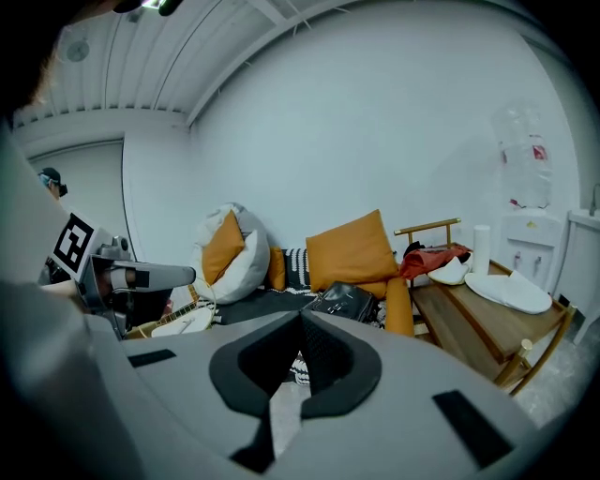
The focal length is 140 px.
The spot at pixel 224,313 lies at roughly 870 mm from the camera.
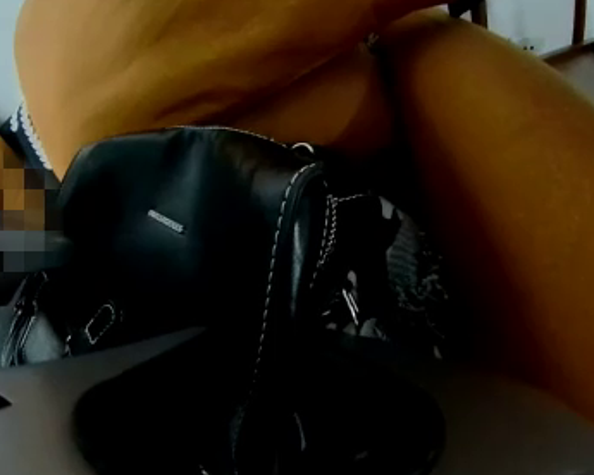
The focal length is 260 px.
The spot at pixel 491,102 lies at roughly 108 mm from the camera.
